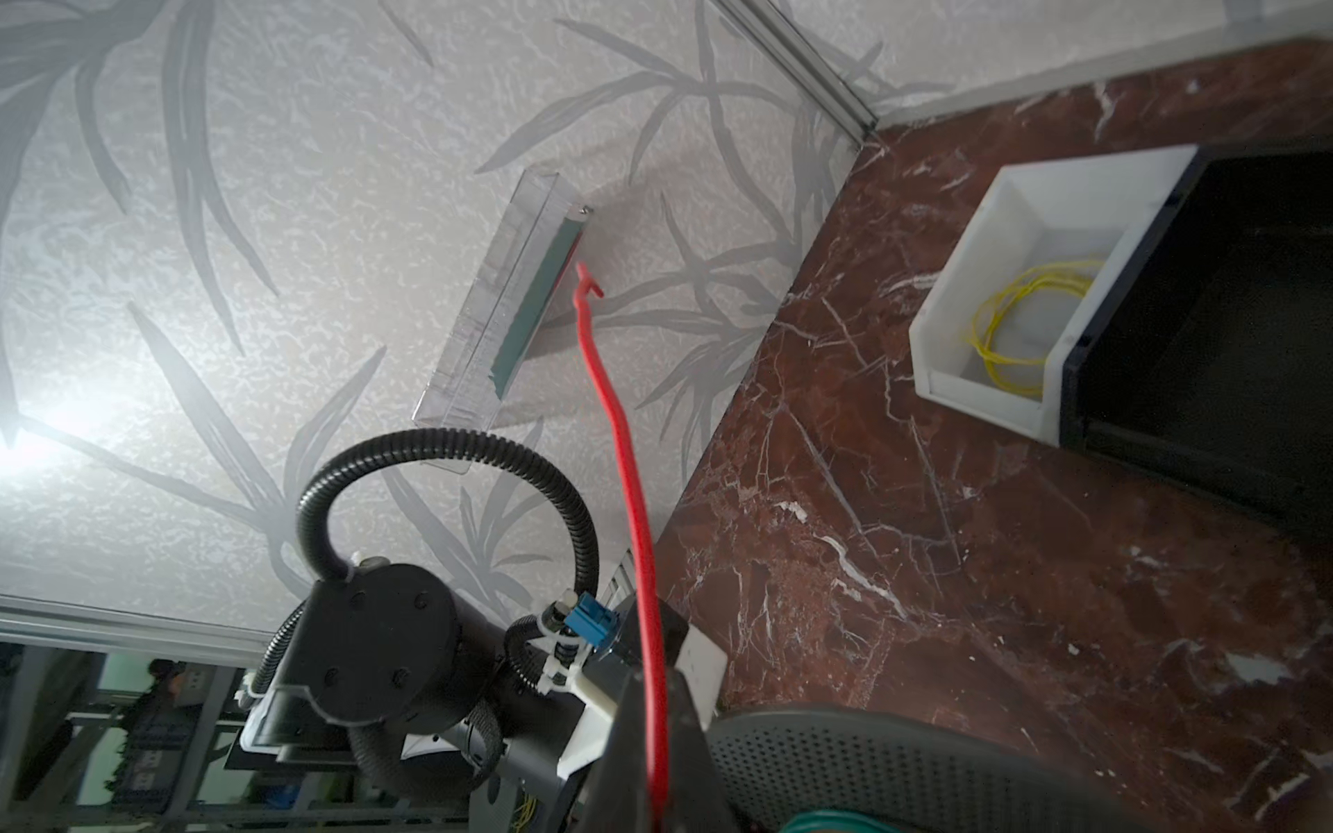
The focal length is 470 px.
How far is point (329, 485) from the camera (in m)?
0.166
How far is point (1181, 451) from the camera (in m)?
0.273
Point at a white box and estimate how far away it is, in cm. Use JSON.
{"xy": [1071, 209], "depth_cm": 38.0}
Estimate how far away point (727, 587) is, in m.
0.609
